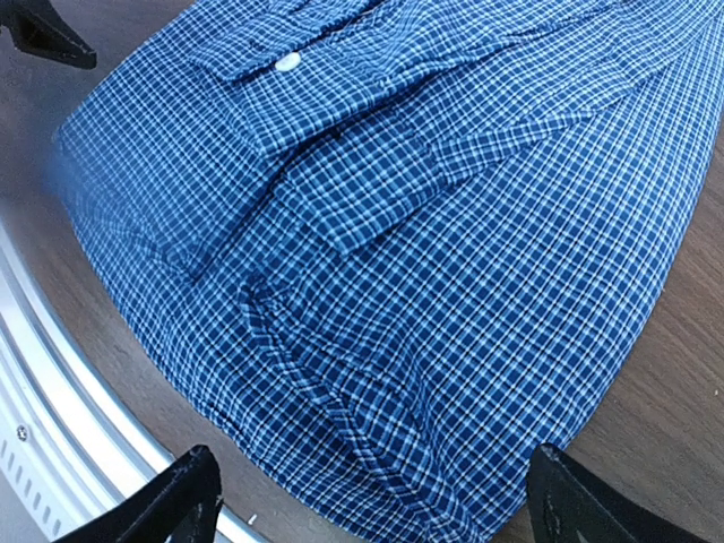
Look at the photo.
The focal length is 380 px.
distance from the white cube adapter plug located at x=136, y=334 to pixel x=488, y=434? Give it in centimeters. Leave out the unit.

White cube adapter plug not visible.

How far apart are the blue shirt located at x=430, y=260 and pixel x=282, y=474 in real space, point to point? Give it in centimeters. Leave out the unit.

10.3

